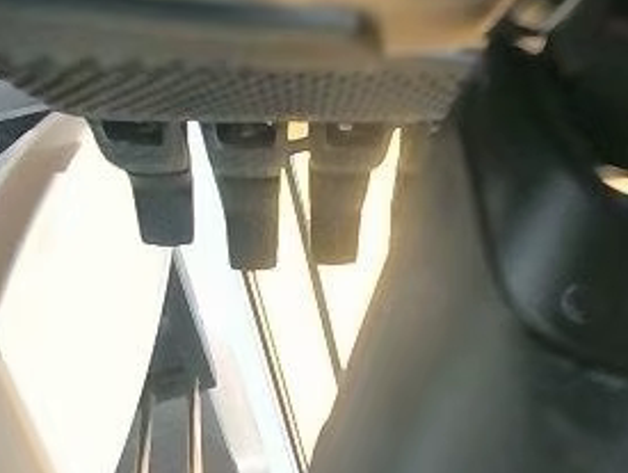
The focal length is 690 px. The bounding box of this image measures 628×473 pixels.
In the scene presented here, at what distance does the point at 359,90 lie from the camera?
0.076 m

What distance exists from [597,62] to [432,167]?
0.047 feet

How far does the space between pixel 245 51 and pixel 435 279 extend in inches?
0.98

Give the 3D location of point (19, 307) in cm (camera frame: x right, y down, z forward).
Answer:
(-6.6, 1.6, 15.8)

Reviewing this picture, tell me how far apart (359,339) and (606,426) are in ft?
0.079

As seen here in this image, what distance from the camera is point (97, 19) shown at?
0.057m

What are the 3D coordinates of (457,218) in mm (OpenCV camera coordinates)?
(11, -1, 54)

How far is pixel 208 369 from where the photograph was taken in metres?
0.553

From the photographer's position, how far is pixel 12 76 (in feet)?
0.243

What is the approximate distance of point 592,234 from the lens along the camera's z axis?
0.047m

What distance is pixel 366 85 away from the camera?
75 mm

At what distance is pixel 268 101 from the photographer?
79 millimetres

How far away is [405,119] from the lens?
0.293 feet

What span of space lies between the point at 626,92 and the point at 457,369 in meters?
0.024

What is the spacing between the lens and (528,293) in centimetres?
5.0

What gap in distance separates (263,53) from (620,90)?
0.028 m

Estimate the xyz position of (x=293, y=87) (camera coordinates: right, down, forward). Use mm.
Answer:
(-2, -15, 76)
